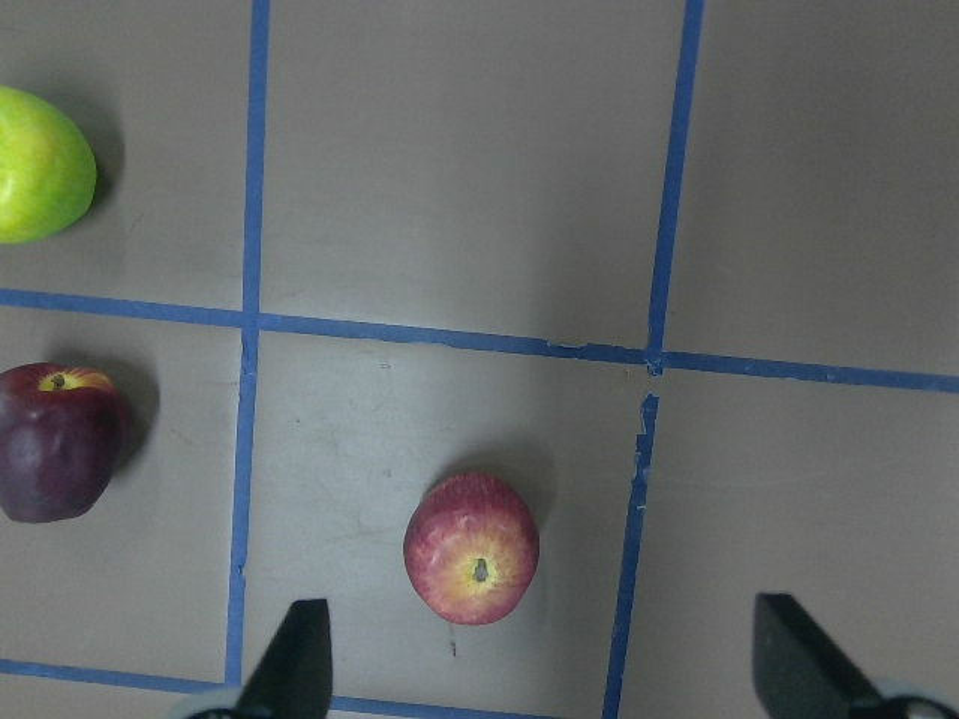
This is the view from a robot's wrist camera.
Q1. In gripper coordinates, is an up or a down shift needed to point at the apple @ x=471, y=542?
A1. down

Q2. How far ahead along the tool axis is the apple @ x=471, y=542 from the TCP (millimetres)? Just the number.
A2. 195

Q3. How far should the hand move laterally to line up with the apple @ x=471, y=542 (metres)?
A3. 0.020 left

